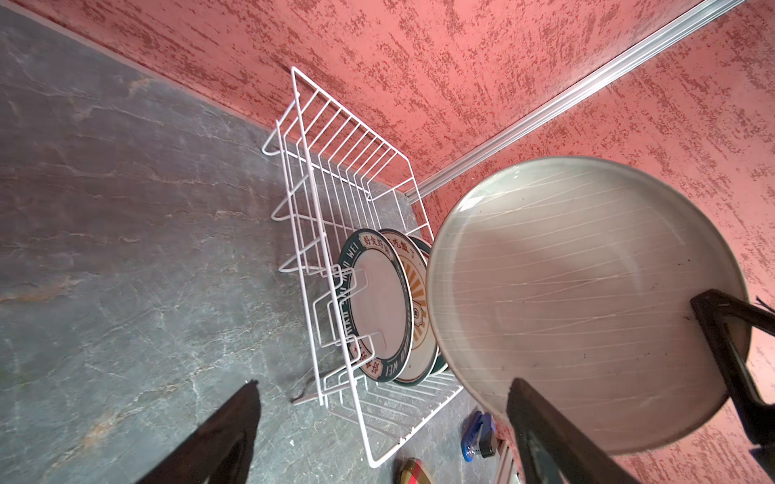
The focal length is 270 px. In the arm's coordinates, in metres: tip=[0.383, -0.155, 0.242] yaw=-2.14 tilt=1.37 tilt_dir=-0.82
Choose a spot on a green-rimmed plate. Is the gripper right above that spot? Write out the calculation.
Green-rimmed plate: at (378, 301)
Going straight down, the gripper lands at: (137, 463)
Offset right in the image ≈ 0.151 m
Offset up in the image ≈ 0.164 m
Image right, in the arm's axes = (cos(yaw), sin(yaw)) = (cos(-2.14), sin(-2.14)) = (-0.539, -0.842)
Image up, in the arm's axes = (-sin(yaw), cos(yaw)) = (0.842, -0.539)
Move = offset right × image right + offset up × image up = 0.151 × (-0.539, -0.842) + 0.164 × (0.842, -0.539) = (0.057, -0.216) m
Goal = tip + move = (0.383, -0.155) + (0.057, -0.216) = (0.440, -0.371) m
Length of the move = √(0.057² + (-0.216)²) = 0.223 m
Lined up (within 0.02 m)? 0.223 ≥ 0.02, so no
